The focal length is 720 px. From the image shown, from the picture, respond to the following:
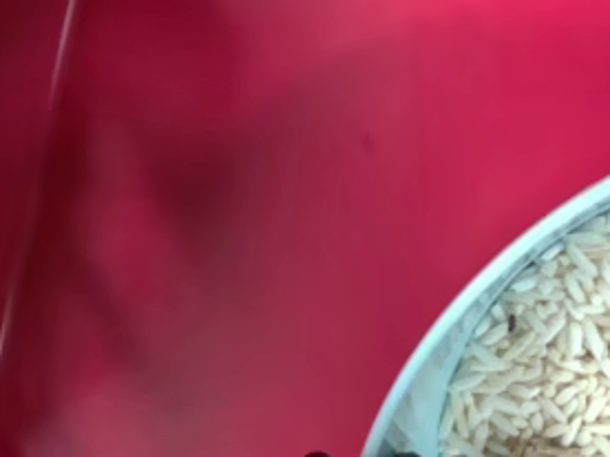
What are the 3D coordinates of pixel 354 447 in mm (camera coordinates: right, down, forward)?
(10, 42, 136)

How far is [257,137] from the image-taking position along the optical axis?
0.131 m

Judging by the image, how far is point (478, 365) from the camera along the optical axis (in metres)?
0.118

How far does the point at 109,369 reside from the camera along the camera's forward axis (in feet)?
0.478

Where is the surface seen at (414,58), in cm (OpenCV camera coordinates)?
(1.9, -2.9, 12.3)

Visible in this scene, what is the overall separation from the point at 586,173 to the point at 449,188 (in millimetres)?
23

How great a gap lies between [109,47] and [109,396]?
0.068 m

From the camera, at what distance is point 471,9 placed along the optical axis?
4.69 inches

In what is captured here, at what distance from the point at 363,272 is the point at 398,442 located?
3.9 centimetres

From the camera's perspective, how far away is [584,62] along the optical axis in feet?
0.381

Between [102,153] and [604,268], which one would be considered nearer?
[604,268]

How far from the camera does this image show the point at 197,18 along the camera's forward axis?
0.131m

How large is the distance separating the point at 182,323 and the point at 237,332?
1.1 cm

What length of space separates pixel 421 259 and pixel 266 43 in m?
0.047

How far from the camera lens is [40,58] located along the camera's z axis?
13.7cm

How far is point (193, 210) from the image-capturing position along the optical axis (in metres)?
0.137

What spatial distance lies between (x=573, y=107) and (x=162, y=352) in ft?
0.292

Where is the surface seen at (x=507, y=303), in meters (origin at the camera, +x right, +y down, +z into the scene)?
(0.034, 0.012, 0.117)

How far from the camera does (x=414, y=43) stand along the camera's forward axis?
12.2cm

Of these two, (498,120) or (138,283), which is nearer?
(498,120)
